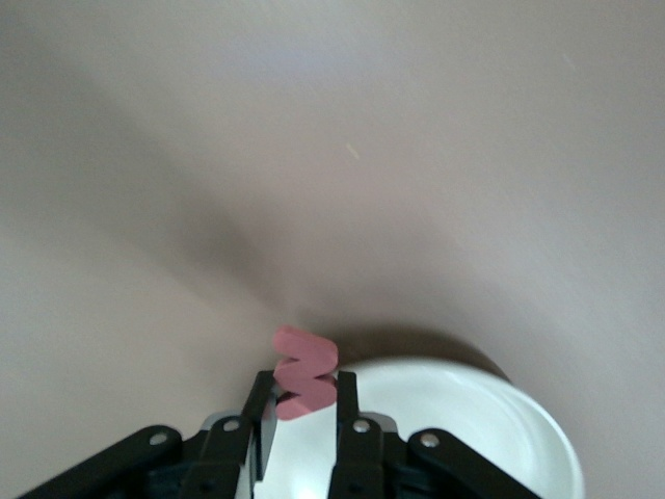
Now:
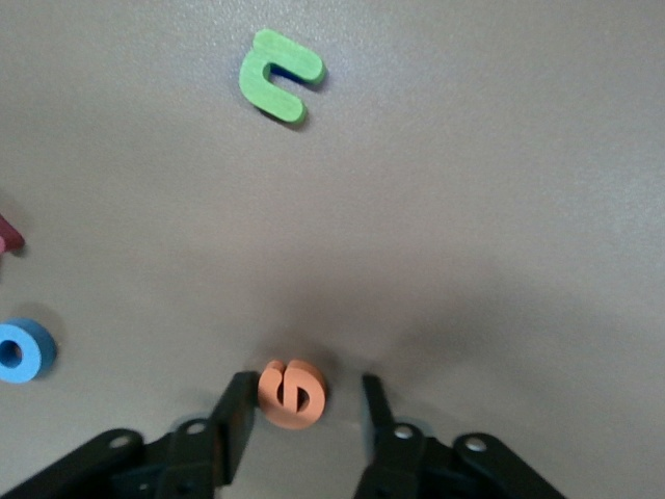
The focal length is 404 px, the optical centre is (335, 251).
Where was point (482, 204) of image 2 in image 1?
[45, 176]
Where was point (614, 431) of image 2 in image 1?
[113, 354]
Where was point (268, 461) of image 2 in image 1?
out of view
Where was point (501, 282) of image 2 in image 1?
[51, 233]
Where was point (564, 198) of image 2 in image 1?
[100, 193]
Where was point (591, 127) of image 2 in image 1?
[124, 154]
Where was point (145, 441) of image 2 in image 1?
on the gripper
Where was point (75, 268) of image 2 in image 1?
out of view
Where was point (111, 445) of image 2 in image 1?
on the gripper
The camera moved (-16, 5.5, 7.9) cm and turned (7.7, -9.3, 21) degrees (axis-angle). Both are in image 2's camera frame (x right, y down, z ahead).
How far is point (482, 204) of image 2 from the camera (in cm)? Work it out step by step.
Match in image 1: (45, 176)
Lens distortion: small
Corrected for the turn = (45, 176) rotated by (-7.7, 9.3, -21) degrees = (136, 321)
Disparity in x = 136 - 482 = -346 px
Pixels from centre = 136 - 335 = -199 px
Depth = (focal length × move right - pixels from centre × move ahead) / disparity = (404 × (-16) - (-199) × 7.9) / (-346) = (-6464 - (-1572.1)) / (-346) = -4891.9 / (-346) = 14.1 cm
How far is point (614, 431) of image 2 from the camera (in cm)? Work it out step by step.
Match in image 1: (113, 354)
Lens distortion: small
Corrected for the turn = (113, 354) rotated by (-7.7, 9.3, -21) degrees = (241, 466)
Disparity in x = 241 - 614 = -373 px
Pixels from centre = 241 - 335 = -94 px
Depth = (focal length × move right - pixels from centre × move ahead) / disparity = (404 × (-16) - (-94) × 7.9) / (-373) = (-6464 - (-742.6)) / (-373) = -5721.4 / (-373) = 15.3 cm
